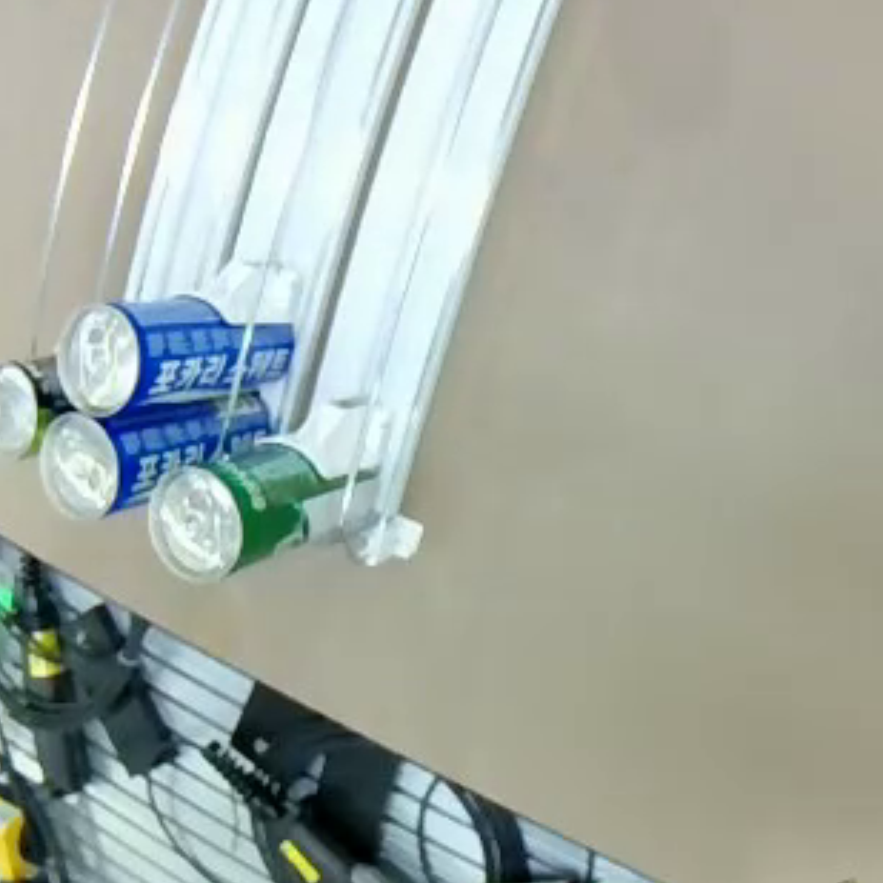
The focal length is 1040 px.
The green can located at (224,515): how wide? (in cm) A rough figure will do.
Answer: 5 cm wide.
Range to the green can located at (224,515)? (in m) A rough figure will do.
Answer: Estimated at 0.43 m.
